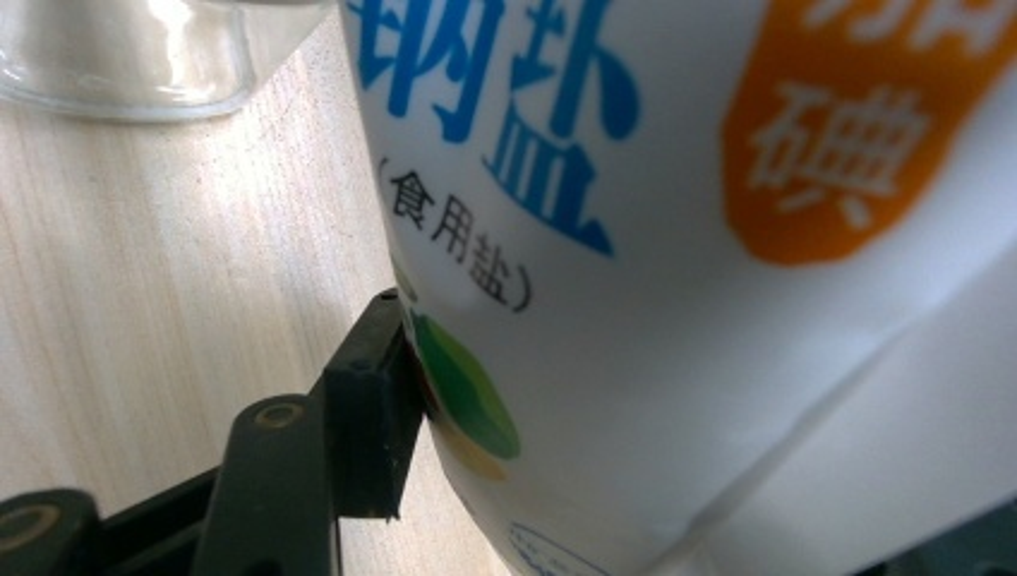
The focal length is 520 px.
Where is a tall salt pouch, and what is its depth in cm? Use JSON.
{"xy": [696, 195], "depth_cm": 4.4}
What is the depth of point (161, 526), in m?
0.067
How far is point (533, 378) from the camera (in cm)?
6.1
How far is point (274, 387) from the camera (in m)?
0.154
